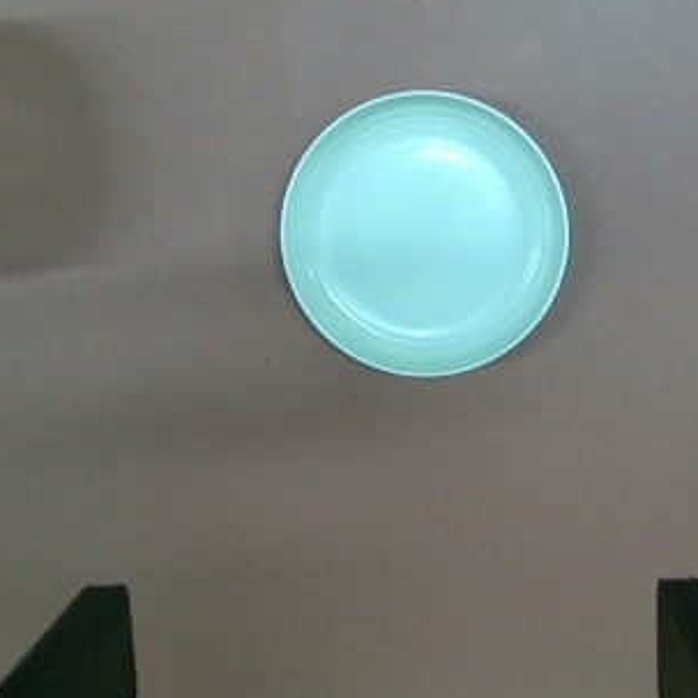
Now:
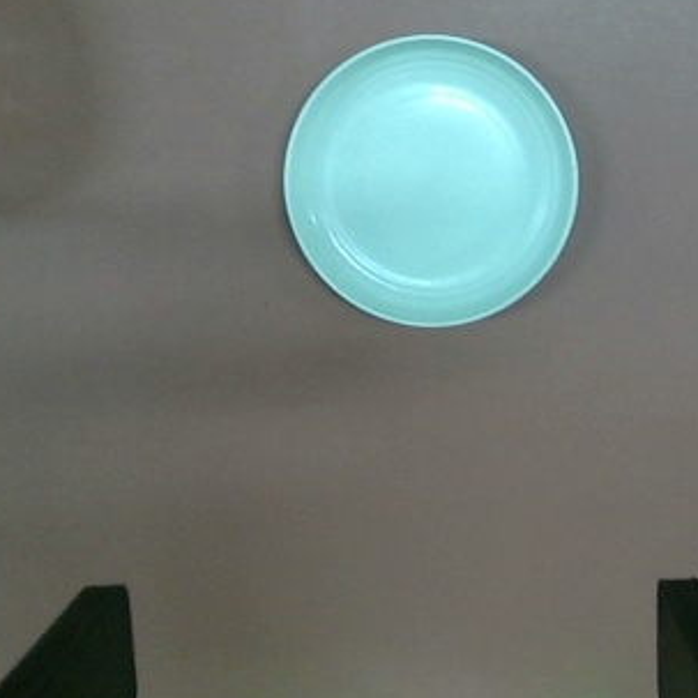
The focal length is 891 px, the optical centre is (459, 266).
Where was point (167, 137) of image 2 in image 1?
[165, 198]
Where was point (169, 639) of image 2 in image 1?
out of view
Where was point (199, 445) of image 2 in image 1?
[204, 502]
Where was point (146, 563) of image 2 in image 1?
[154, 623]
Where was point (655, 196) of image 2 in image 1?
[646, 239]
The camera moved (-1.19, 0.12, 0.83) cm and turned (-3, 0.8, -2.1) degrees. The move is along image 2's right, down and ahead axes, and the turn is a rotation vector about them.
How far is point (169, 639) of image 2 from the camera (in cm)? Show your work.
In image 1: out of view, so can't triangulate
Depth: about 69.8 cm
